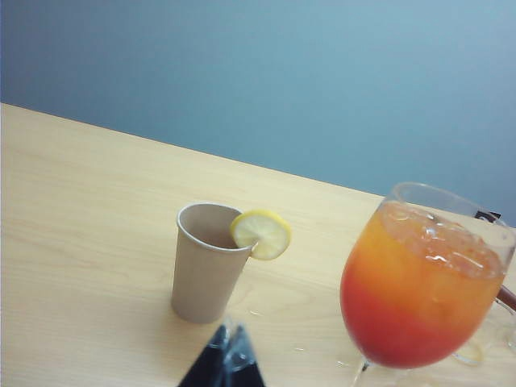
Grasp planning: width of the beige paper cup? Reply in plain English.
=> Something like 60 mm.
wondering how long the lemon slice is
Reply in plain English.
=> Around 51 mm, longest side.
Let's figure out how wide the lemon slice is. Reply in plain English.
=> My estimate is 35 mm.
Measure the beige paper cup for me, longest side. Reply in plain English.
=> I make the beige paper cup about 110 mm.
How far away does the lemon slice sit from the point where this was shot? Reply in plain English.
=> Somewhere near 313 mm.
